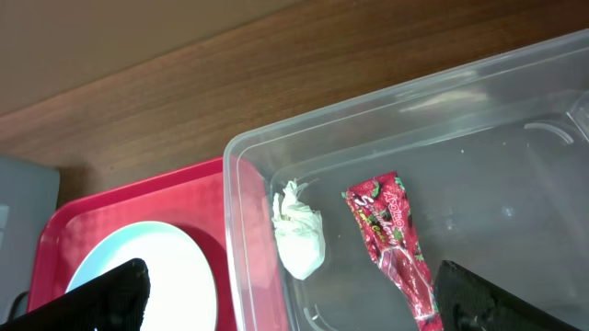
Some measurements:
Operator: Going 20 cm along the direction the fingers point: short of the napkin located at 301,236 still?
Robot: No
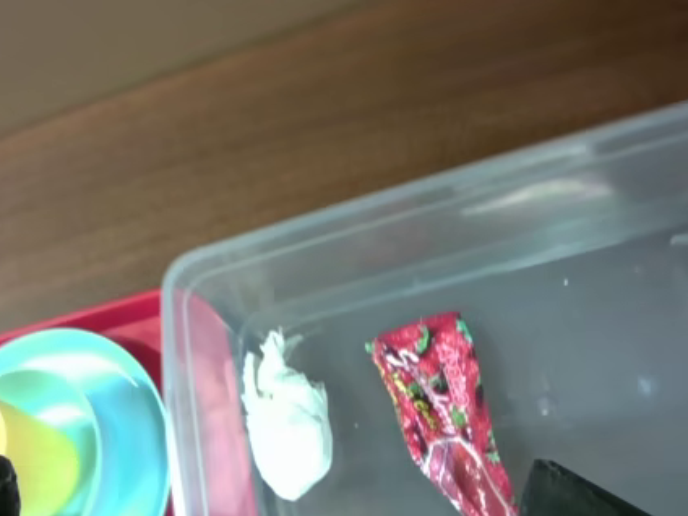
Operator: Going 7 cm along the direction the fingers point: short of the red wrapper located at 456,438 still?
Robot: Yes
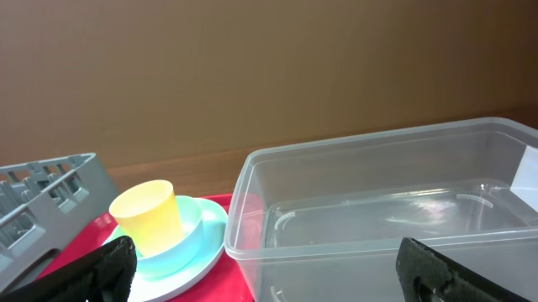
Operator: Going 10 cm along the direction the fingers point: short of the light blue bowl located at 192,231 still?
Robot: Yes
